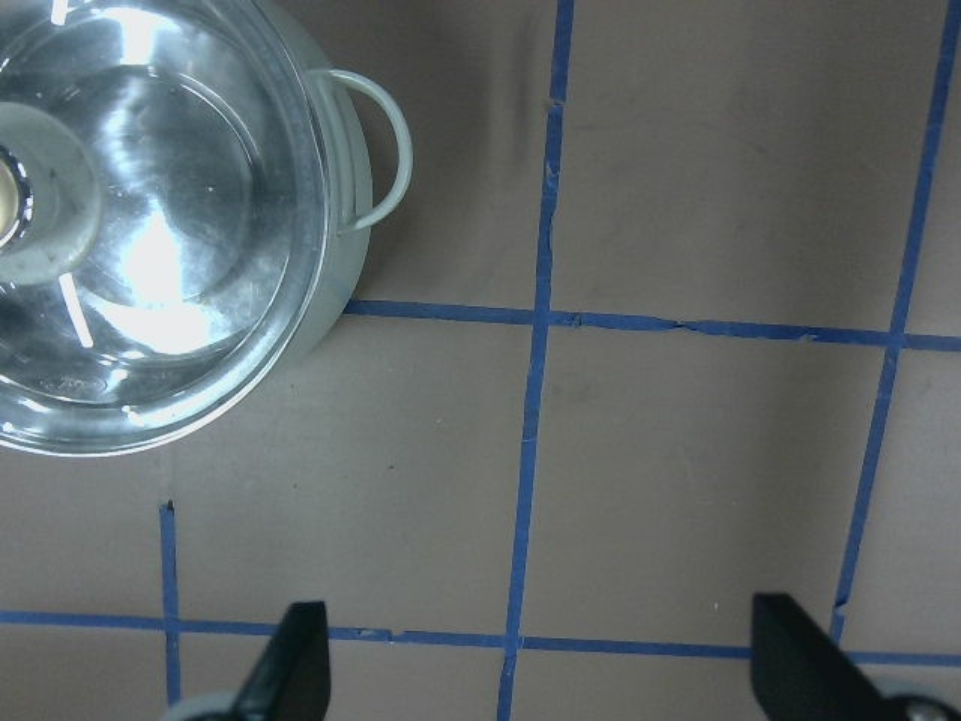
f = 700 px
Distance from the claw tips to the pot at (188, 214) is estimated at 12.6 in.
